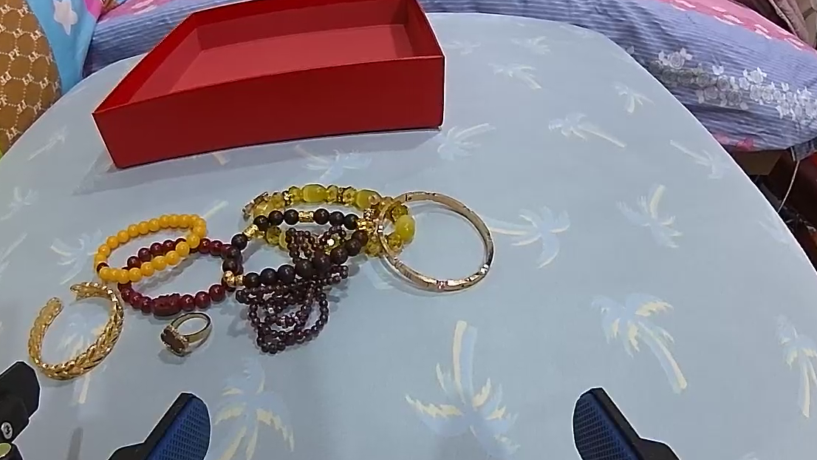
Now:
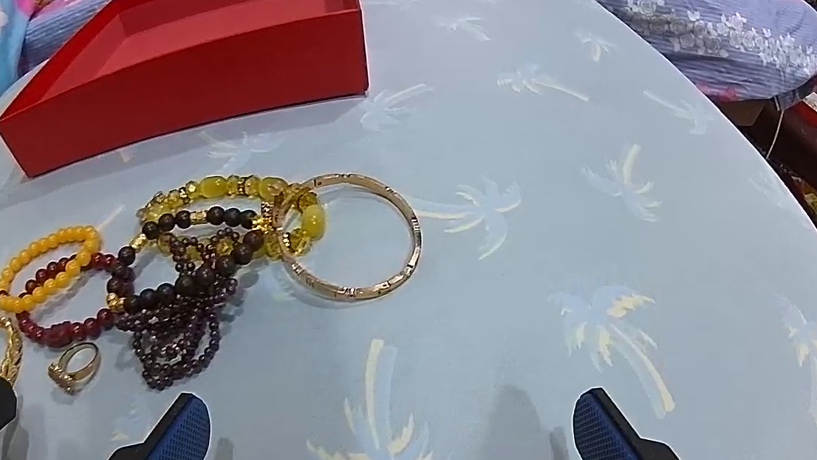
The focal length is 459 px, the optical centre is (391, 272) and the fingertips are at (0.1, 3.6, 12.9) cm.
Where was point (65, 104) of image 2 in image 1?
[159, 107]
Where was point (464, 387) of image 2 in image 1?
[528, 362]
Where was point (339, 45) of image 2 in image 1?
[420, 85]
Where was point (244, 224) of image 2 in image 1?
[347, 225]
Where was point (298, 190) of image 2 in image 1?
[392, 202]
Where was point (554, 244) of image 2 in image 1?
[596, 260]
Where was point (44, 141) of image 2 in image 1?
[137, 138]
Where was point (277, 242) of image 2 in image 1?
[378, 241]
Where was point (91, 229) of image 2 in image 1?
[197, 218]
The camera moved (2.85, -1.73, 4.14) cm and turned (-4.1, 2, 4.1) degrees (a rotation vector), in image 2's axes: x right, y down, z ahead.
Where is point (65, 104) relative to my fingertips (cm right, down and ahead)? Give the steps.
In image 1: (159, 107)
Lens distortion: too large to triangulate
Depth by eye ≈ 20.3 cm
Right of the camera ≈ -18.9 cm
Down from the camera ≈ -9.7 cm
Offset = (right, down, depth) - fingertips = (-18.9, -9.7, 20.3) - (0.1, 3.6, 12.9) = (-19.0, -13.3, 7.4) cm
Would closing now pinch that exact spot? no
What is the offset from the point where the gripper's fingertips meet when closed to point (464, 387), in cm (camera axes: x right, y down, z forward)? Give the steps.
In image 1: (528, 362)
Lens distortion: small
Without the rotation = (528, 362) rotated by (4.1, -2, -4.1) degrees = (514, 318)
Parallax in y = 318 - 387 = -69 px
Pixels from centre = 318 - 272 = 46 px
Depth = (focal length · move down - pixels from centre · move ahead) / parallax = (459 · (-1.73) - 46 · 4.14) / (-69) = (-794.07 - 190.44) / (-69) = -984.51 / (-69) = 14.3 cm
Right of the camera = (x - centre x) · depth / focal length = (464 - 391) · 14.3 / 459 = 2.3 cm
Down from the camera = (y - centre y) · depth / focal length = (387 - 272) · 14.3 / 459 = 3.6 cm
Offset = (right, down, depth) - fingertips = (2.3, 3.6, 14.3) - (0.1, 3.6, 12.9) = (2.2, 0.0, 1.4) cm
Would closing now pinch that exact spot? maybe
